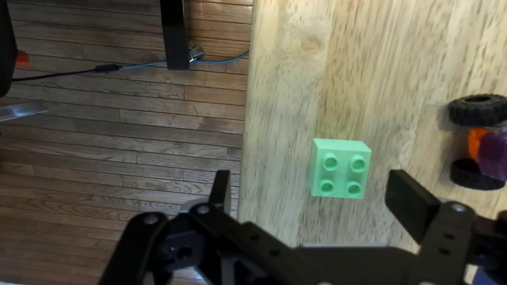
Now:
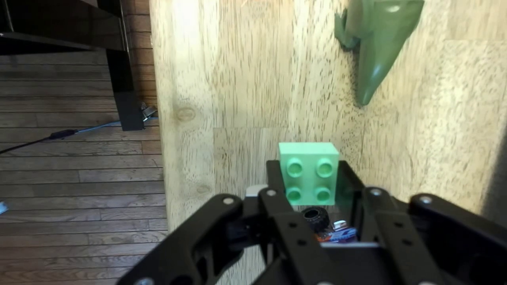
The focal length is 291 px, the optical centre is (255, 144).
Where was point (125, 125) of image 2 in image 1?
[171, 65]
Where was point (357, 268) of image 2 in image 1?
on the gripper
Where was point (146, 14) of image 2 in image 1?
out of view
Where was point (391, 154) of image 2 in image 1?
out of view
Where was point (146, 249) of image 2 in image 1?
[178, 199]
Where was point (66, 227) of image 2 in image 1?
[103, 166]
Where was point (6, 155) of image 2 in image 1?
[52, 86]
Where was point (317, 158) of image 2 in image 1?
moved
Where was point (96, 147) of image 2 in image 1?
[138, 86]
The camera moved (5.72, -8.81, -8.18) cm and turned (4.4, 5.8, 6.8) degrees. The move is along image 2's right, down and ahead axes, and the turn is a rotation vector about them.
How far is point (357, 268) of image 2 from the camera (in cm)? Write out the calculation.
Match in image 1: it moves with the camera, so can't triangulate
Depth by eye ≈ 8.7 cm
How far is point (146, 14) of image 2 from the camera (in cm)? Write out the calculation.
Match in image 1: out of view, so can't triangulate
Depth by eye ≈ 105.4 cm
